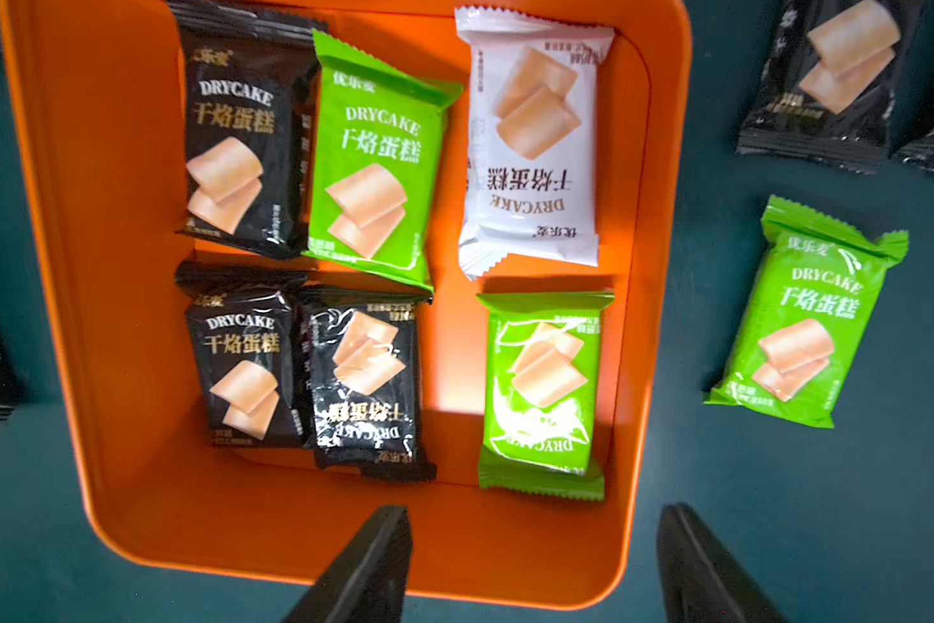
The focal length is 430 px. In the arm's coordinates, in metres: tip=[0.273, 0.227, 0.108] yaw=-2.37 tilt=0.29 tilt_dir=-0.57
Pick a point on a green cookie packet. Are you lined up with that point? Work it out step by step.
Green cookie packet: pixel (542, 360)
Going straight down, the gripper lands at: (544, 389)
Gap right in the image ≈ 0.000 m
Gap up in the image ≈ 0.011 m
Image right, in the arm's axes = (cos(yaw), sin(yaw)) = (cos(-2.37), sin(-2.37)) = (-0.717, -0.697)
Image up, in the arm's axes = (-sin(yaw), cos(yaw)) = (0.697, -0.717)
Move = gap right × image right + gap up × image up = 0.000 × (-0.717, -0.697) + 0.011 × (0.697, -0.717) = (0.008, -0.008) m
Goal = tip + move = (0.273, 0.227) + (0.008, -0.008) = (0.281, 0.219) m
Distance to move = √(0.008² + (-0.008)²) = 0.011 m
Lined up (within 0.02 m)? 0.011 < 0.02, so yes
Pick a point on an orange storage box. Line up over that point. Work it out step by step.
Orange storage box: pixel (192, 505)
Going straight down, the gripper lands at: (544, 389)
Gap right in the image ≈ -0.141 m
Gap up in the image ≈ -0.044 m
Image right, in the arm's axes = (cos(yaw), sin(yaw)) = (cos(-2.37), sin(-2.37)) = (-0.717, -0.697)
Image up, in the arm's axes = (-sin(yaw), cos(yaw)) = (0.697, -0.717)
Move = gap right × image right + gap up × image up = -0.141 × (-0.717, -0.697) + (-0.044) × (0.697, -0.717) = (0.070, 0.130) m
Goal = tip + move = (0.273, 0.227) + (0.070, 0.130) = (0.343, 0.357) m
Distance to move = √(0.070² + 0.130²) = 0.148 m
Lined up to begin with (within 0.02 m)? 0.148 ≥ 0.02, so no
